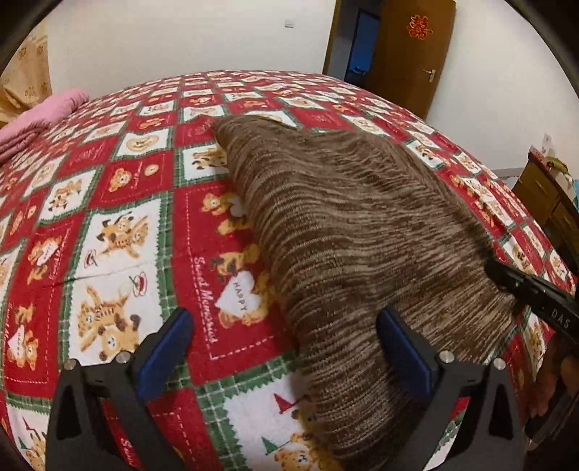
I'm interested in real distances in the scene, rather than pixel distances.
For the log: distance between the spot at pixel column 378, row 158 and the spot at pixel column 309, row 311? No need to be exact.

16 cm

How far does the brown knit garment at column 355, row 232 lie from the point of view of this shot? No need to be exact.

11 cm

depth of the spot at pixel column 423, row 345
No need to be exact.

7 cm

What is the depth value of the spot at pixel column 312, row 429? No need to be exact.

8 cm

I need the actual distance from the spot at pixel column 199, row 209 to the spot at pixel column 151, row 353, not the on-screen one. No need to be exact.

13 cm

